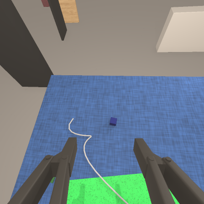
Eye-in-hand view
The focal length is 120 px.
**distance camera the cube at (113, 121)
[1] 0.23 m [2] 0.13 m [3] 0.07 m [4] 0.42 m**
[4] 0.42 m

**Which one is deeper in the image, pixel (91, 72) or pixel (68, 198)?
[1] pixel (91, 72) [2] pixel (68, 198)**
[1] pixel (91, 72)

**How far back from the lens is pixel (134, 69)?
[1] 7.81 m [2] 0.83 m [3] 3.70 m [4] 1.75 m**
[4] 1.75 m

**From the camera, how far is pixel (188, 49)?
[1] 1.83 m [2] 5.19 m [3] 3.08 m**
[1] 1.83 m

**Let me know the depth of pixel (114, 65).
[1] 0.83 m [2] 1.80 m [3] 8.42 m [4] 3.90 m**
[2] 1.80 m

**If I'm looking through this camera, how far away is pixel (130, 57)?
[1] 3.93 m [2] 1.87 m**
[2] 1.87 m

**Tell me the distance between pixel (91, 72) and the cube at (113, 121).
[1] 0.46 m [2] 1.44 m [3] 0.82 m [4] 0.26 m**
[2] 1.44 m

